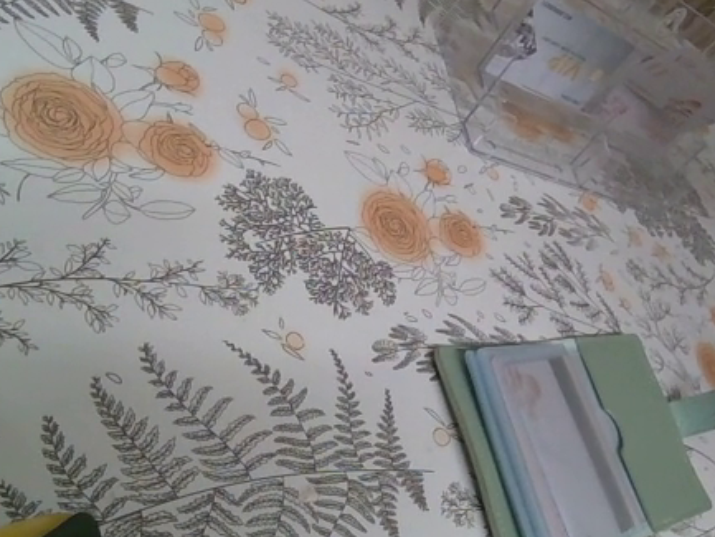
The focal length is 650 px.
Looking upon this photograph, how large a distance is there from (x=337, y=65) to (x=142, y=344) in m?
0.198

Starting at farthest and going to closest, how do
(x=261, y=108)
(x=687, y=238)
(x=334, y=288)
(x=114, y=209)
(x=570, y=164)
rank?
(x=687, y=238) → (x=570, y=164) → (x=261, y=108) → (x=334, y=288) → (x=114, y=209)

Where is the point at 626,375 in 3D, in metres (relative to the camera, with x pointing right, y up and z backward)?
(0.150, -0.060, -0.345)

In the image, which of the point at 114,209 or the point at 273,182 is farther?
the point at 273,182

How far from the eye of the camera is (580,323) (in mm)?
355

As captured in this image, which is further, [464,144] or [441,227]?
[464,144]

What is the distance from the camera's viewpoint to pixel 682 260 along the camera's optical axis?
46.8cm

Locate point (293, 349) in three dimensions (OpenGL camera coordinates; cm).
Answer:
(-2.4, -3.1, -24.6)

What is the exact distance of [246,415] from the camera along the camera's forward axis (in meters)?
0.222

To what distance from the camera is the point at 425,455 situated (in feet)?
0.832

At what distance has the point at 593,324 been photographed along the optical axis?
362 mm

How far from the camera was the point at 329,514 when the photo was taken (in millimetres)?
220

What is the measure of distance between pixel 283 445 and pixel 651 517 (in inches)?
7.59

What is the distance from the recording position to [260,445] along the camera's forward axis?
219 mm

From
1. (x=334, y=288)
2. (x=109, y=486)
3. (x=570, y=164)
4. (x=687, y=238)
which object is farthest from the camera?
(x=687, y=238)

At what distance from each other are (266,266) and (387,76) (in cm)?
16.4

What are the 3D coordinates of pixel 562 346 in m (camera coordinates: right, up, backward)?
(0.105, -0.040, -0.321)

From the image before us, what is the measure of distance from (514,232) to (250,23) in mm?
177

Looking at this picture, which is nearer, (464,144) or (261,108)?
(261,108)

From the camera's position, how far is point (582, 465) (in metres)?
0.280

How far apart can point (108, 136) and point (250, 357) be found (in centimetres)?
9.9

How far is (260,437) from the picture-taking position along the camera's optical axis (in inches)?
8.69
